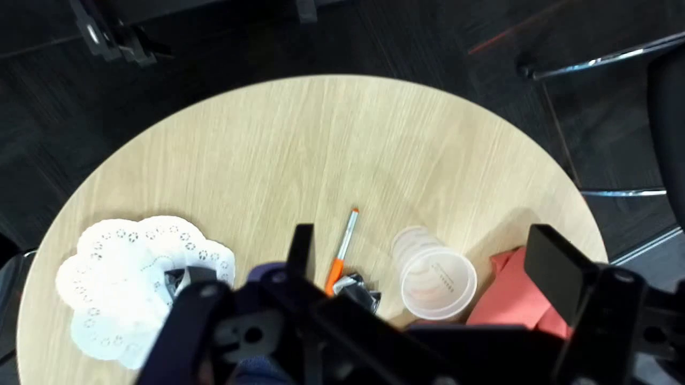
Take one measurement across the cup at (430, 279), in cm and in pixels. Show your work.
True size ≈ 11.5 cm
Opposite edges: (392, 250), (466, 306)
Apparent size = sqrt((466 - 392)^2 + (306 - 250)^2) = 93 px
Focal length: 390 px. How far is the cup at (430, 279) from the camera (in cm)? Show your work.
Distance from the camera = focal length * true size / apparent size = 390 * 11.5 / 93 = 48.2 cm
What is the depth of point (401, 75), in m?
1.296
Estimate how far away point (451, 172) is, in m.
0.546
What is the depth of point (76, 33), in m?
0.415
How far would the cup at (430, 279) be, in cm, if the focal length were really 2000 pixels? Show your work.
Distance from the camera = focal length * true size / apparent size = 2000 * 11.5 / 93 = 247.3 cm
